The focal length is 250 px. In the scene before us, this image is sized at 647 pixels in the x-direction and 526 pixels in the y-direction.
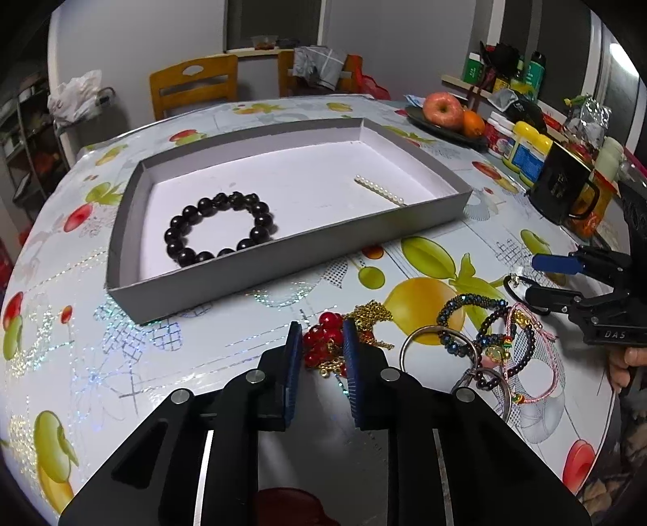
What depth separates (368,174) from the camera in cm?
25.9

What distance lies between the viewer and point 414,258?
18.3 cm

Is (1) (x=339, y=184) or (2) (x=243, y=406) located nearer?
(2) (x=243, y=406)

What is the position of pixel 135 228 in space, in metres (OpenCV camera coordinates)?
(-0.161, -0.033, 0.165)

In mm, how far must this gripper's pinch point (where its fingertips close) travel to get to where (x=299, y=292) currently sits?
34

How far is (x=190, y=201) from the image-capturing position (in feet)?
0.679

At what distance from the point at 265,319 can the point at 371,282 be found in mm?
73

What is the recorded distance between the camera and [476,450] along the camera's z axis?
41mm

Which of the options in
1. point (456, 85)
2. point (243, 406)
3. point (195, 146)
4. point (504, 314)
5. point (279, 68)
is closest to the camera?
point (243, 406)

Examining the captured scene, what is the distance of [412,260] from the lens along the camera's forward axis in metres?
0.182

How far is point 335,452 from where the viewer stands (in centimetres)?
9.5

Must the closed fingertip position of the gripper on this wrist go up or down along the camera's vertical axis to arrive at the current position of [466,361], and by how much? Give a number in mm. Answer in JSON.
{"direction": "down", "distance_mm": 24}

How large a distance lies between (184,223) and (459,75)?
1.190 metres

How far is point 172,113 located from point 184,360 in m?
1.235

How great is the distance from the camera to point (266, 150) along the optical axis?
27.4 centimetres

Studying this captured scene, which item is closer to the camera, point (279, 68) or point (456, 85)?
point (456, 85)

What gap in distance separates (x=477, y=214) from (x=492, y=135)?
345 mm

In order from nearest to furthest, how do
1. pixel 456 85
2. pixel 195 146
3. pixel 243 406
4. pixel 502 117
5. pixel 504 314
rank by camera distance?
pixel 243 406 < pixel 504 314 < pixel 195 146 < pixel 502 117 < pixel 456 85

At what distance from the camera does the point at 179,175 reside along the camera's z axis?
237mm

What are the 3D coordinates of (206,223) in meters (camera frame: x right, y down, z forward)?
(-0.097, -0.036, 0.186)

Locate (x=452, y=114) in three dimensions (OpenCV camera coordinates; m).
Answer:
(0.247, -0.295, 0.365)

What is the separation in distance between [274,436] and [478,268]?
0.637 feet

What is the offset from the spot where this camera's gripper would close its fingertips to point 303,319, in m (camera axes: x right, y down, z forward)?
(-0.012, -0.005, 0.012)

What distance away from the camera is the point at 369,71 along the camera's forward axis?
1.203m

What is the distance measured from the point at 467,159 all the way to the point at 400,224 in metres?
0.314

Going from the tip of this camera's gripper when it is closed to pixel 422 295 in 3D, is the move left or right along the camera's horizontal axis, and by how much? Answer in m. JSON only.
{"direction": "right", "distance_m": 0.067}

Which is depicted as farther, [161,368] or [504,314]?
[504,314]
